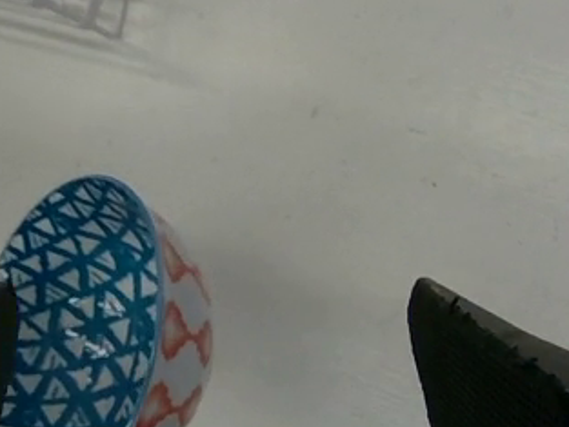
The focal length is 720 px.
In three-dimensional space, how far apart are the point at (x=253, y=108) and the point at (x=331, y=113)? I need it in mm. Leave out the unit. 51
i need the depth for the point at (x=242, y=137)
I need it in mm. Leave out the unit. 464
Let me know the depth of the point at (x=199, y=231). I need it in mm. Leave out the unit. 471
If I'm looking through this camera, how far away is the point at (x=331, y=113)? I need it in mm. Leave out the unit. 450
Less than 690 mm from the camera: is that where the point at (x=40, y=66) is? Yep.
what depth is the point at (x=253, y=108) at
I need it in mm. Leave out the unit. 462
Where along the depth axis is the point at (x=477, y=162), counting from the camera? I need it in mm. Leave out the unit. 429
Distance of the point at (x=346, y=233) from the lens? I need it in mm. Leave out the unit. 447
